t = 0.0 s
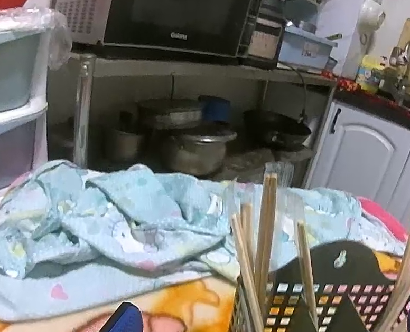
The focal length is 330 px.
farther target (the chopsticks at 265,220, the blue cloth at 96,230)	blue cloth
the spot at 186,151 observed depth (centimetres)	95.1
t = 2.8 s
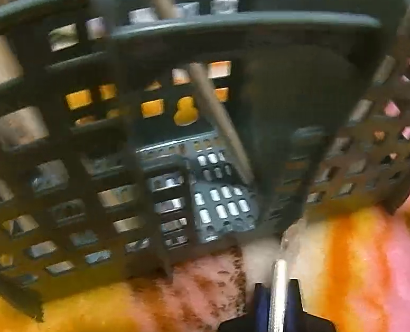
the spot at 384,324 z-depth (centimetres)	10.4
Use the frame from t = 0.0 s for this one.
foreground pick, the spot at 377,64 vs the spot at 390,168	spot at 390,168
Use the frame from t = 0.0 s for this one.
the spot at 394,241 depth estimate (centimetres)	56.1
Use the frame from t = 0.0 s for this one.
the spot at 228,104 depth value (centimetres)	118.1
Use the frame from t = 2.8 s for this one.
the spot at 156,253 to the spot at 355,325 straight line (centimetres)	8.0
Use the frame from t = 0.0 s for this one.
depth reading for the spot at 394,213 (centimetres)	130.6
